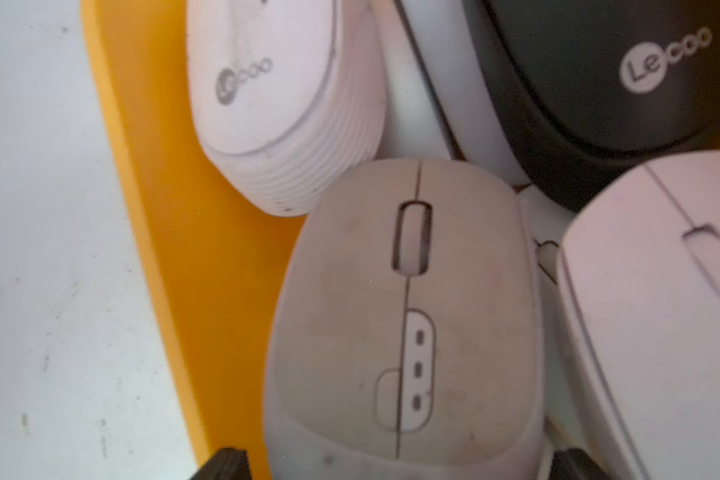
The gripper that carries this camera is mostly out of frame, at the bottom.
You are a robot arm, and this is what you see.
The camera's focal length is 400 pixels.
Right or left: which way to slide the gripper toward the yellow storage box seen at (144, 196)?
Left
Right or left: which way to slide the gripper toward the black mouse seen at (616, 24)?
Right
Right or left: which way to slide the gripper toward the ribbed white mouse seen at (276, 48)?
Left
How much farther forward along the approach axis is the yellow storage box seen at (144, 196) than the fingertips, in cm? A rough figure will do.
About 4 cm
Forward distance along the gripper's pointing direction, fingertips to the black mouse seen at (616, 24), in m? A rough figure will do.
About 0.04 m
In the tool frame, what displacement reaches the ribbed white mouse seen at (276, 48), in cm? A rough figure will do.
Left by 4 cm, up by 8 cm, forward by 6 cm
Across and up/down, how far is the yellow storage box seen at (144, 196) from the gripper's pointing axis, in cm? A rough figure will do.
Left by 8 cm, up by 5 cm
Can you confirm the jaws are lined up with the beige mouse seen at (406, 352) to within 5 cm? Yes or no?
Yes
